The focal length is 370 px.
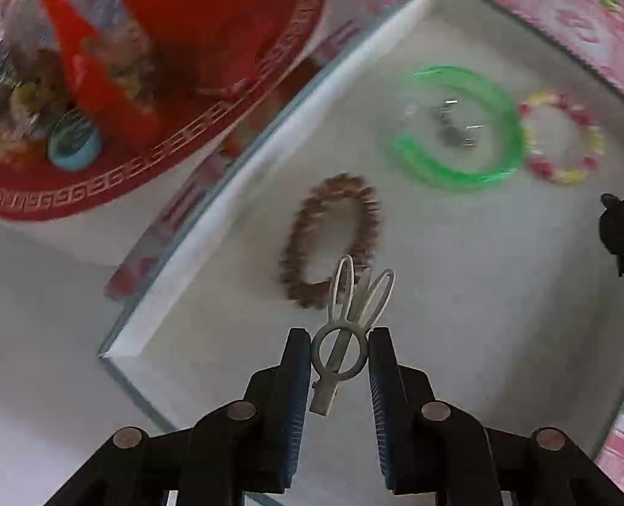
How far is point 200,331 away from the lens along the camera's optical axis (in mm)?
166

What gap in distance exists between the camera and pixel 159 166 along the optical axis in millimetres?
415

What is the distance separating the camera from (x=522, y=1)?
230 mm

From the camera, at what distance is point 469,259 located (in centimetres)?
17.1

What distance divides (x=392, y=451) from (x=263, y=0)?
595mm

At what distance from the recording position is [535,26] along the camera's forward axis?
17.6 centimetres

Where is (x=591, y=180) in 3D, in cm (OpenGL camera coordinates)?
(17.1, 4.4, -18.1)

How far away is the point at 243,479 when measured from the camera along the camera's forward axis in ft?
0.22

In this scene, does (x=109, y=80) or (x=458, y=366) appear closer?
(x=458, y=366)

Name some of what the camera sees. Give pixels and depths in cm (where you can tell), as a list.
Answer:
- pink-and-yellow bead bracelet (562, 145)
- green bangle (463, 132)
- brown bead bracelet (329, 240)
- white tray (488, 315): 16.5 cm
- silver rabbit-ear hair clip (351, 315): 13.2 cm

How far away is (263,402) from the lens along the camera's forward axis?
8.9cm

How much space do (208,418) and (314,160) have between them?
0.14m

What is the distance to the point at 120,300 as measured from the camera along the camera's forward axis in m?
0.15

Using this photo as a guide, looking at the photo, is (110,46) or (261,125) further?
(110,46)

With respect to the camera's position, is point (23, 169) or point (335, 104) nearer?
point (335, 104)

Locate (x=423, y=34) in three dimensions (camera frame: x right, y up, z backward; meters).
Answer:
(0.071, 0.144, -0.209)

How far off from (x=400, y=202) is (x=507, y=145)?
0.241 ft

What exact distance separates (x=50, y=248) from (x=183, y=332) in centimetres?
37.9
